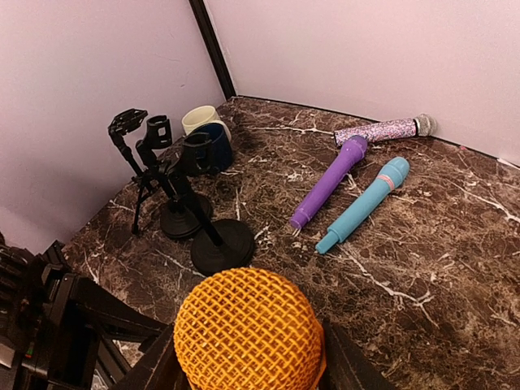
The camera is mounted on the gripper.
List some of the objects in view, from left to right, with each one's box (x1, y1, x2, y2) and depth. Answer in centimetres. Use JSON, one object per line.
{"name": "black microphone stand", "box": [167, 134, 255, 276], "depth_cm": 46.0}
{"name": "white mug", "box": [182, 106, 232, 141], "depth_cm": 67.2}
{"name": "dark blue mug", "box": [182, 123, 233, 176], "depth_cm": 33.7}
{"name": "purple microphone", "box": [290, 136, 367, 230], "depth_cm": 50.0}
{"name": "blue microphone", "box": [315, 157, 410, 254], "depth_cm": 43.6}
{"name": "pink glitter microphone", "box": [334, 114, 437, 147], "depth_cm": 50.6}

